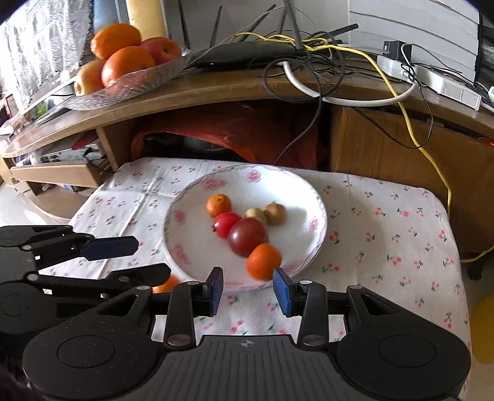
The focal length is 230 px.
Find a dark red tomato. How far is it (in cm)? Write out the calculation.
Location: (223, 221)
Opposite edges: (216, 233), (232, 212)
Size in the image = sqrt((232 - 216)**2 + (233 - 212)**2) = 26 px
Real size ~ 3.0 cm
Depth = focal length * real size / size in the image = 230 * 3.0 / 26 = 26.5 cm
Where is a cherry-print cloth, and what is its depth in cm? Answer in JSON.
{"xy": [390, 241], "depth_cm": 23.5}
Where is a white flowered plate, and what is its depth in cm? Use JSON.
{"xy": [194, 248], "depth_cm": 25.3}
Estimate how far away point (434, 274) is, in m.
0.191
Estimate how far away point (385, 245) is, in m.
0.233
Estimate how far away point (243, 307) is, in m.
0.213
